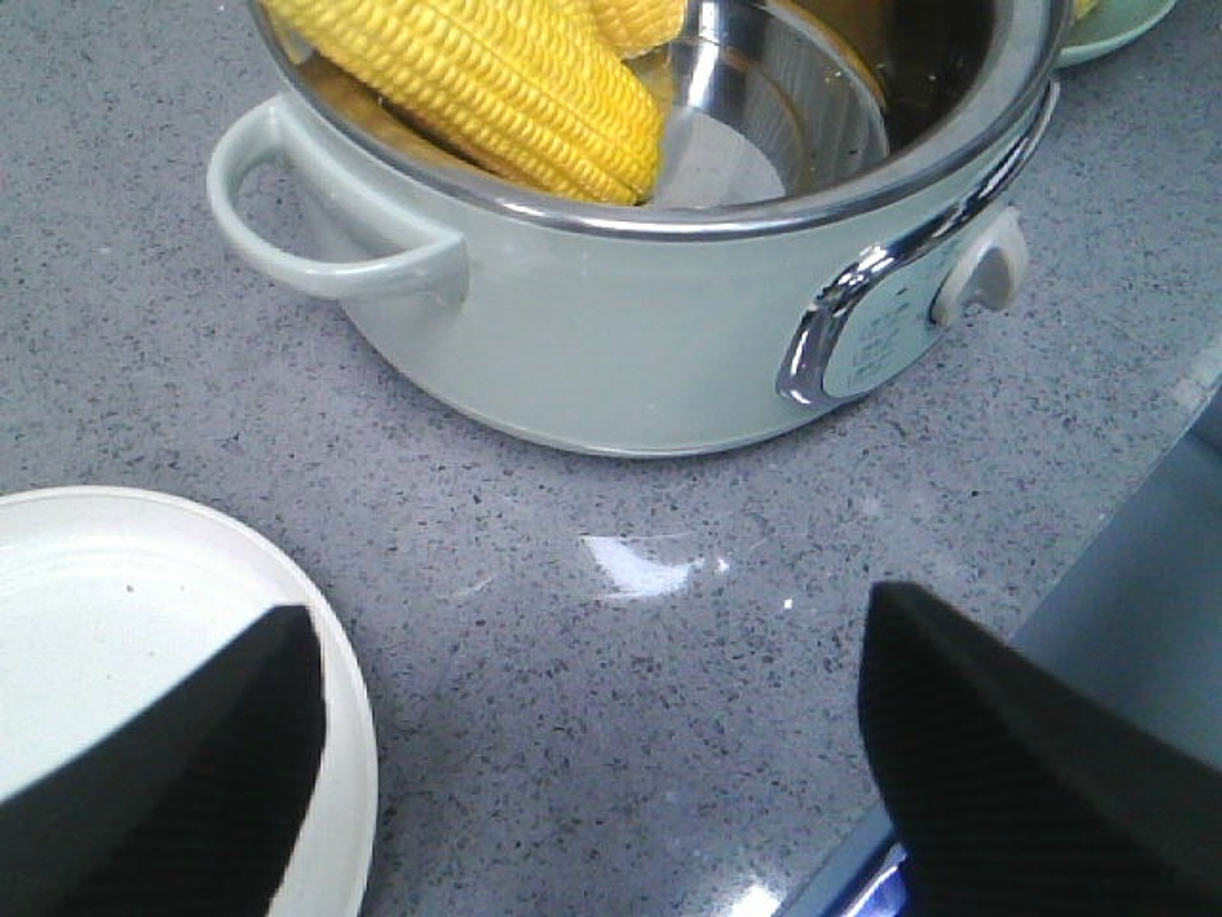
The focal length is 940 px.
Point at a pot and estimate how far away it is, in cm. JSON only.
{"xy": [829, 214], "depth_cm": 23.0}
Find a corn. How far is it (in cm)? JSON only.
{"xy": [510, 81], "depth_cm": 25.8}
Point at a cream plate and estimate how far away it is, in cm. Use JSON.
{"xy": [125, 583], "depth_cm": 30.1}
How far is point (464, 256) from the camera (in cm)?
24.2
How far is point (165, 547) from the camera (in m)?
0.300
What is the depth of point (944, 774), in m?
0.097
